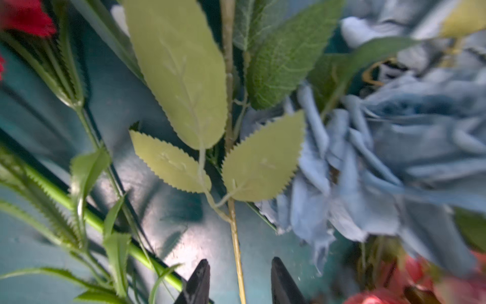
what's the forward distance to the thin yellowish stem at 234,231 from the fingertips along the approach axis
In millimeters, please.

The gripper's remaining advance to be level with the thin yellowish stem at 234,231 is 22 mm.

